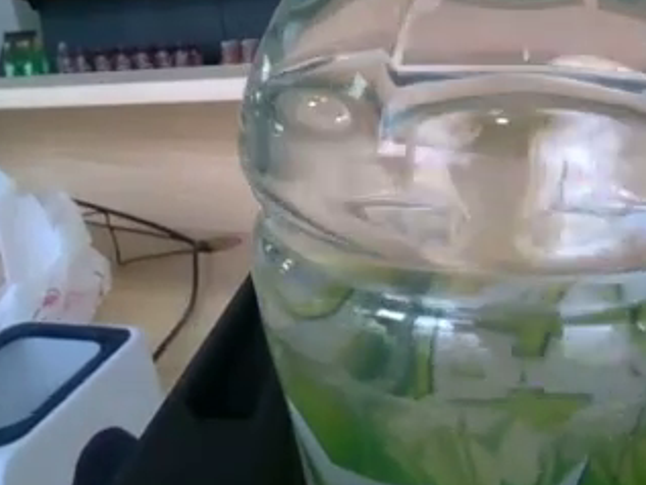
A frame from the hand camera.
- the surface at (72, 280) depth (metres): 0.588
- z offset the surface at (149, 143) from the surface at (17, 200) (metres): 0.159
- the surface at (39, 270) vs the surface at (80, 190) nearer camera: surface at (39, 270)
